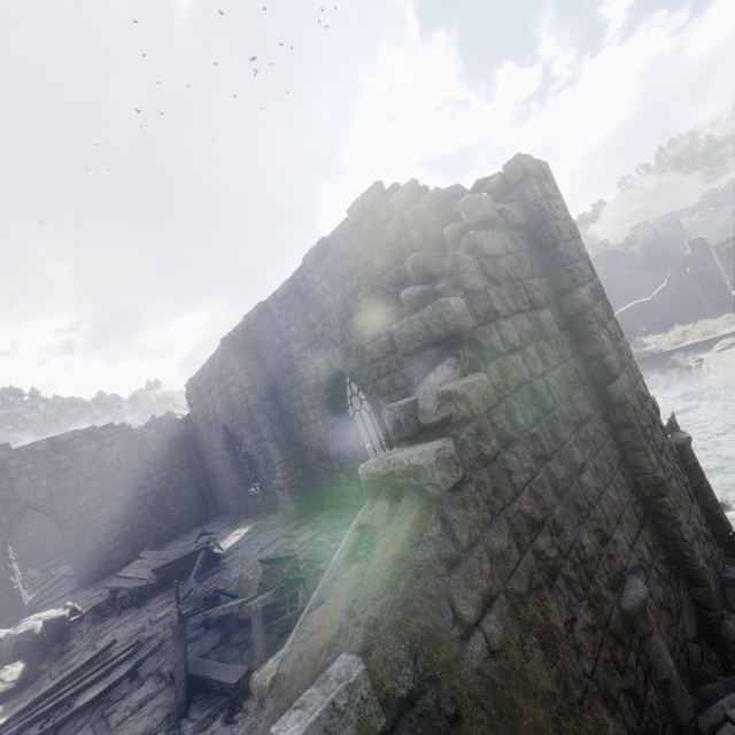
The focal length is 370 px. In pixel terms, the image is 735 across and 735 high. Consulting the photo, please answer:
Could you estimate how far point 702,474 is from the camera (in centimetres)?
707

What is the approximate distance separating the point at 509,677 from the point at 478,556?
2.62 feet

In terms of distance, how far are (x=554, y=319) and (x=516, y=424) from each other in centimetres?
202

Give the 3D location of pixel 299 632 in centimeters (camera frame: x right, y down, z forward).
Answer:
(-44, 172, 239)

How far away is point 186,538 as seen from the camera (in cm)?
1695

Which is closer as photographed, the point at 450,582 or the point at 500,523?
the point at 450,582

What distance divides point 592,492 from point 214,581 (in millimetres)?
9370

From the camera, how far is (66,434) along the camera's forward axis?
16.8 meters

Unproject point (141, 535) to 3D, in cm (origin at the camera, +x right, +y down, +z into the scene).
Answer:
(-1072, 799, 1745)

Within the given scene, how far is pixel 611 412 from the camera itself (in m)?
5.46

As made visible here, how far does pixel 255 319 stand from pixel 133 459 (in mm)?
11691

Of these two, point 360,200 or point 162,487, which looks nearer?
point 360,200

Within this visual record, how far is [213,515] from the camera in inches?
758

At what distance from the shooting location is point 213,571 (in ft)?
34.3

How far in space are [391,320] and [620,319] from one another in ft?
133

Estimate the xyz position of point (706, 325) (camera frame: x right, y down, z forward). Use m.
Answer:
(27.44, -3.39, 29.72)

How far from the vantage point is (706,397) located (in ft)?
72.3

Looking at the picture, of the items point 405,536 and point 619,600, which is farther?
point 619,600

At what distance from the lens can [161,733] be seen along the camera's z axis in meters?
4.78

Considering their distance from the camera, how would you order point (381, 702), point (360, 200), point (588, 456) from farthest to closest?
point (360, 200) > point (588, 456) > point (381, 702)

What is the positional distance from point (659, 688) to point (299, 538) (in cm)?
815

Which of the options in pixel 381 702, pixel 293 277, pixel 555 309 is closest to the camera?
pixel 381 702

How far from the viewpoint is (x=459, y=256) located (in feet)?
13.4
